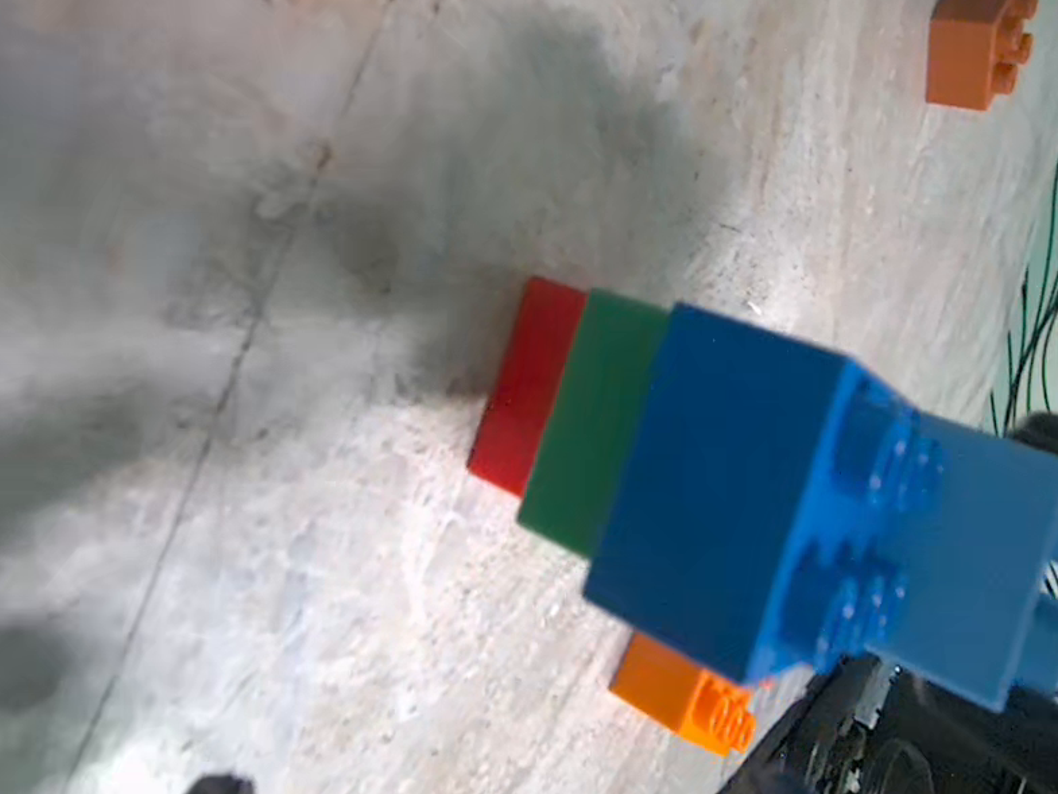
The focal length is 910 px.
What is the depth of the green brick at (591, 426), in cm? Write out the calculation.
Actual size: about 3.2 cm
Edge pixels: (555, 541), (633, 299)
Size in the image = sqrt((633 - 555)^2 + (541 - 299)^2) = 254 px
Distance = focal length * actual size / size in the image = 910 * 3.2 / 254 = 11.5 cm
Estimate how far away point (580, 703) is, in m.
0.208
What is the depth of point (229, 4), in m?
0.093
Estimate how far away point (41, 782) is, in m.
0.098
